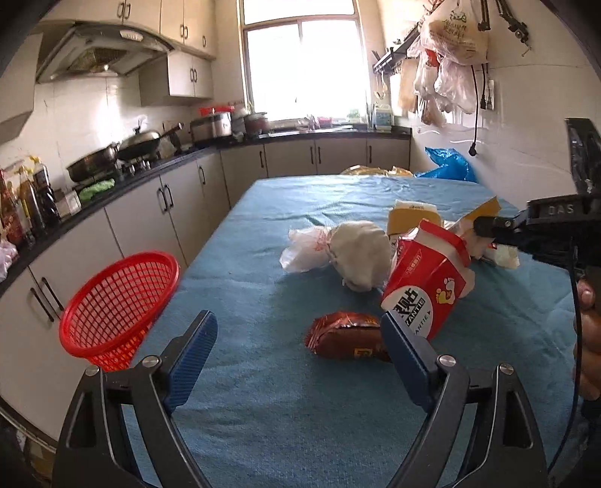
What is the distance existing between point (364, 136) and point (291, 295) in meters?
1.566

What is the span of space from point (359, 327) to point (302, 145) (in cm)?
160.1

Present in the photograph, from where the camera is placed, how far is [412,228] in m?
0.211

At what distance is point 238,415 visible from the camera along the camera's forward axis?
119mm

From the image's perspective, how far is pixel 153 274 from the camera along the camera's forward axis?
0.310 metres

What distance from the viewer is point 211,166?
4.853 feet

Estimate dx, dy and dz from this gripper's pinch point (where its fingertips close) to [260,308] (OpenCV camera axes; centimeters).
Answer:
(-3.5, 2.0, 7.7)

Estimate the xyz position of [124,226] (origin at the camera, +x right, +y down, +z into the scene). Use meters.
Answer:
(-0.705, -0.093, 0.736)

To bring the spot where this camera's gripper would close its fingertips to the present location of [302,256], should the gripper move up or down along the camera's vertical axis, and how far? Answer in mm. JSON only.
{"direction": "up", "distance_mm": 28}

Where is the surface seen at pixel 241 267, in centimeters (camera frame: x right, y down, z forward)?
(-6.8, 2.1, 26.7)

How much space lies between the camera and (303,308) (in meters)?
0.205

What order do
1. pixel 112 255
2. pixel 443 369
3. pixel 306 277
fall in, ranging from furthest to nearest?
pixel 112 255, pixel 306 277, pixel 443 369

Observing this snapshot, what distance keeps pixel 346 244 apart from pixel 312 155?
4.978 feet

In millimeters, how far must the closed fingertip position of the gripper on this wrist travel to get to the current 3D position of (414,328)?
92

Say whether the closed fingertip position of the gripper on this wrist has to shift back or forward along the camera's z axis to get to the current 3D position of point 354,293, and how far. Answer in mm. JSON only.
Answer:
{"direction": "forward", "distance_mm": 86}

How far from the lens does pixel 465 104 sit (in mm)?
588

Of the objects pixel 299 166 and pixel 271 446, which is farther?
pixel 299 166

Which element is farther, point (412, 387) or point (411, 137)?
point (411, 137)

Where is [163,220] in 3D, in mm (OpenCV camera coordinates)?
(-677, -146, 1001)

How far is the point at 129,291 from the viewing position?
0.310m

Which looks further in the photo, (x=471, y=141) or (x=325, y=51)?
(x=325, y=51)

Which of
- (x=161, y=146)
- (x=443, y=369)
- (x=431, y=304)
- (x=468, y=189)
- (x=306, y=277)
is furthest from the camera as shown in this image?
(x=161, y=146)

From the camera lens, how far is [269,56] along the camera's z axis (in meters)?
1.642

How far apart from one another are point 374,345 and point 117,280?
1.256 ft

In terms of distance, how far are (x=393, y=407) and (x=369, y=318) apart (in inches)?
2.60

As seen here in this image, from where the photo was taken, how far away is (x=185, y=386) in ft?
0.223

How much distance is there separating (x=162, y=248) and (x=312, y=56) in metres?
2.073
